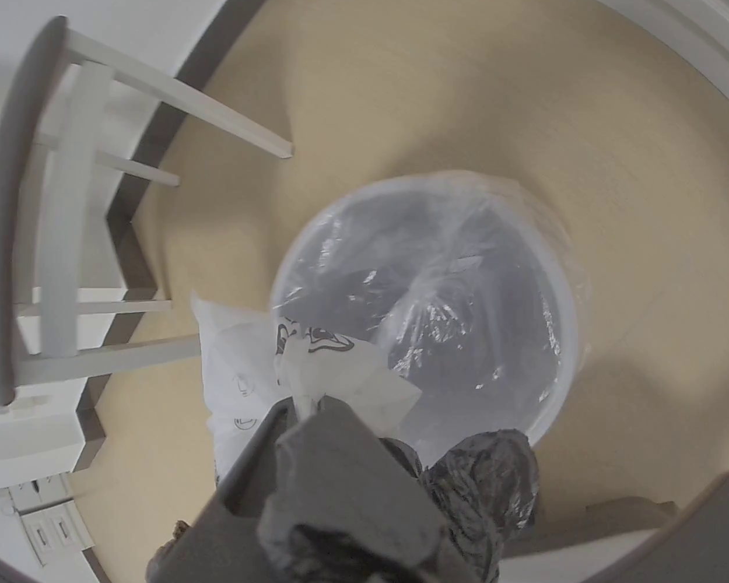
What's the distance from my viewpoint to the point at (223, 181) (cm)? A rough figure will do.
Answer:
It's about 60 cm away.
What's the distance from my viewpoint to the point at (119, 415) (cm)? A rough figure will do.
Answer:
It's about 84 cm away.
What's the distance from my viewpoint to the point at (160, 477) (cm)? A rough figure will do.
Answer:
It's about 76 cm away.
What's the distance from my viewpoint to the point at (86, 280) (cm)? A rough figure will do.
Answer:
It's about 53 cm away.
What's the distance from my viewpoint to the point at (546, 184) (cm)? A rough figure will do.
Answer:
It's about 37 cm away.
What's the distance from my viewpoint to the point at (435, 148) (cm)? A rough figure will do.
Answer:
It's about 42 cm away.
